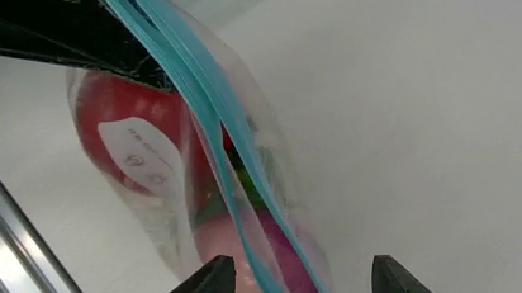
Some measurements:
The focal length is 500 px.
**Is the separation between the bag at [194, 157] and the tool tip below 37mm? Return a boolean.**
False

